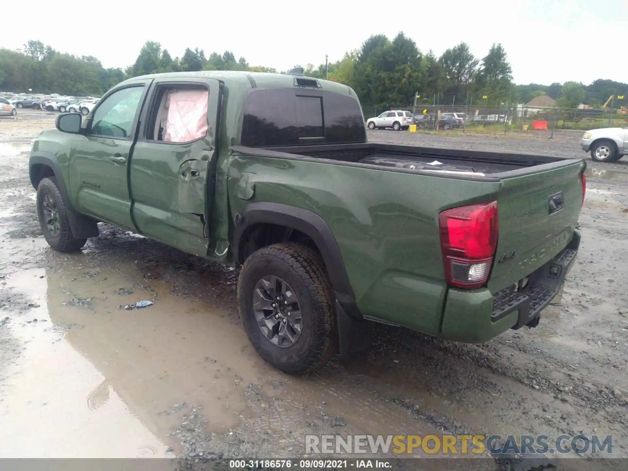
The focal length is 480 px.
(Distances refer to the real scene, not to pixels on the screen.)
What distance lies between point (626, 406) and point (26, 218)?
7.64 m

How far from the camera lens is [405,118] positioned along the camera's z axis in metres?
35.8

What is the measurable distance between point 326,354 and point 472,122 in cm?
3508

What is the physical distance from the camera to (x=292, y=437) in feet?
8.89

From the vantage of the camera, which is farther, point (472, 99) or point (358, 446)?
point (472, 99)

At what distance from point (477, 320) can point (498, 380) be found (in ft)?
3.70

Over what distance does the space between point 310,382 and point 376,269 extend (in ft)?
3.51

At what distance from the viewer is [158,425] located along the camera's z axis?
2787 millimetres

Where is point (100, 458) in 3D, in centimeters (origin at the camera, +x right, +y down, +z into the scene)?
(-114, 119, 254)

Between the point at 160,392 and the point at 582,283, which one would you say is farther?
the point at 582,283

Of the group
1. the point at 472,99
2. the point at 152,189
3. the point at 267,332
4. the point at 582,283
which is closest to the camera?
the point at 267,332

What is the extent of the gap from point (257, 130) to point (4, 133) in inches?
925

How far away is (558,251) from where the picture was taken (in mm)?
3260

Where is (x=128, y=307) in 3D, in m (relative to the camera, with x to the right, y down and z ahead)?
(-1.67, 0.65, 4.28)

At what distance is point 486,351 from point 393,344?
698 millimetres

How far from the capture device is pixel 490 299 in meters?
2.41

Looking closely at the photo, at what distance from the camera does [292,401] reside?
3033 mm

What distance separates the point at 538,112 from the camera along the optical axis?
103ft

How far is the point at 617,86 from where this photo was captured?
7212 cm

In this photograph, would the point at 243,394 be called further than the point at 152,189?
No

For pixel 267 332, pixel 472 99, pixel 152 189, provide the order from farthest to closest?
pixel 472 99, pixel 152 189, pixel 267 332

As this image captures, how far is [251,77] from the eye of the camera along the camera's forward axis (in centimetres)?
370

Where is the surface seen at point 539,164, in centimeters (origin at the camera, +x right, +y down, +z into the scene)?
(163, -51, 345)
